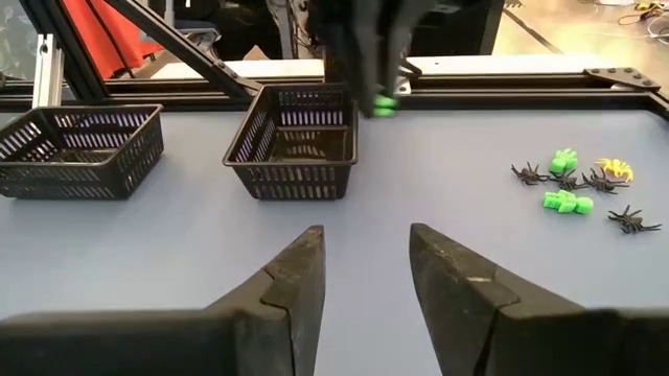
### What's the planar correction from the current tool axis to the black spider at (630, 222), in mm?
228 right, 66 down

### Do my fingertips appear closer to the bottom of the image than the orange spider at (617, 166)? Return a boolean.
True

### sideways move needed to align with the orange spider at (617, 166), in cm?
26.0 right

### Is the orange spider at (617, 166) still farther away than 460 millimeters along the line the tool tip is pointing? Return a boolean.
False

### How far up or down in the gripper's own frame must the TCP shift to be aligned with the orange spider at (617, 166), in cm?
3.8 down

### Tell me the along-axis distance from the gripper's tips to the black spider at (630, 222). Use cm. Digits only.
14.9

